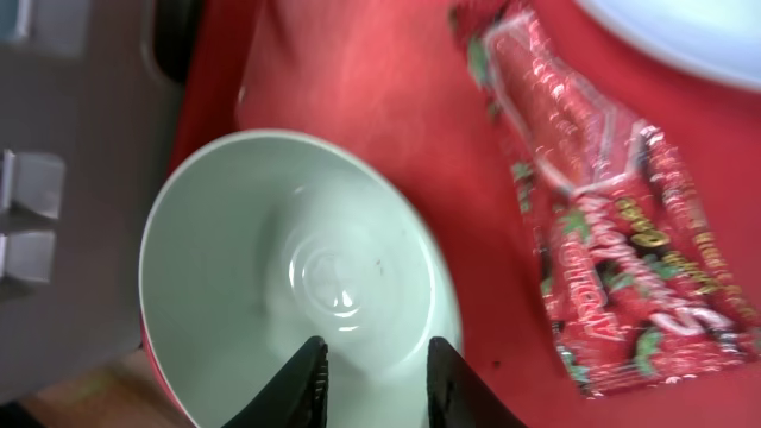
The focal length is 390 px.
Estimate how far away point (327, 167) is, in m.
0.143
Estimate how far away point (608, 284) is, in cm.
12.1
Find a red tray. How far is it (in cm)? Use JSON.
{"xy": [354, 79], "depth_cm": 14.7}
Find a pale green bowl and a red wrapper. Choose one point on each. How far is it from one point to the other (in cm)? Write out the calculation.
Pale green bowl: pixel (289, 251), depth ~ 16.4 cm
Red wrapper: pixel (654, 319), depth ~ 11.8 cm
Offset in the image plane ~ 12.4 cm
Depth offset = 16.4 - 11.8 = 4.6 cm
Total distance = sqrt(offset in the image plane**2 + depth offset**2) = sqrt(12.4**2 + 4.6**2) = 13.2 cm
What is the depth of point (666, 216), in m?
0.115
